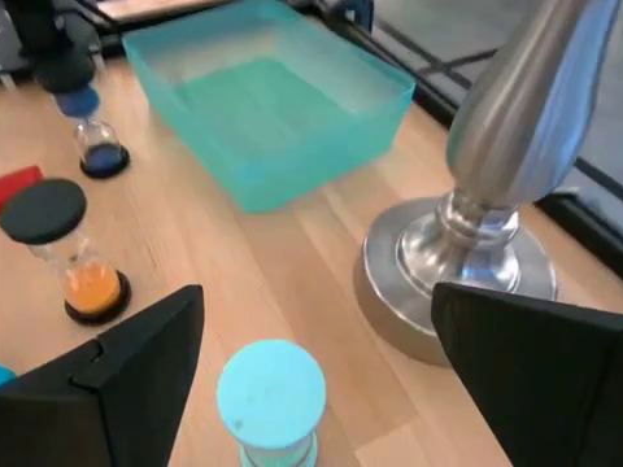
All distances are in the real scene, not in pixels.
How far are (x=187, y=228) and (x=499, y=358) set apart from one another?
301 mm

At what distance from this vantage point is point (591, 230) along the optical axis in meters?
0.340

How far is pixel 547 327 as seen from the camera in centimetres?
7.3

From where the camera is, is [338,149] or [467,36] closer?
[338,149]

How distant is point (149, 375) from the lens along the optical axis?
7.3 centimetres

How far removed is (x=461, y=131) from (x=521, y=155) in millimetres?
30

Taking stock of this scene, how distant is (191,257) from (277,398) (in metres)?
0.189

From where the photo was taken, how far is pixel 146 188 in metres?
0.377

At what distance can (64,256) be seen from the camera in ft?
0.802

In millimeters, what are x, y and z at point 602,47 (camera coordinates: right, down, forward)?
(115, -74, 173)

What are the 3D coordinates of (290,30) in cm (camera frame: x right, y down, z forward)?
(-2.6, -23.9, 49.4)

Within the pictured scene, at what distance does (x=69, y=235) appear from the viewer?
22.8 cm

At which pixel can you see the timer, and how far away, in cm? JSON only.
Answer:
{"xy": [274, 397], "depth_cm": 16.5}

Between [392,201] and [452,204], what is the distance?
0.123 meters

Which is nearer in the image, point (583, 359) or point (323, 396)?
point (583, 359)

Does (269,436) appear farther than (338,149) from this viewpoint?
No

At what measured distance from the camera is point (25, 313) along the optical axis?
292 mm

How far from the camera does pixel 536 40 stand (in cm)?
17.6
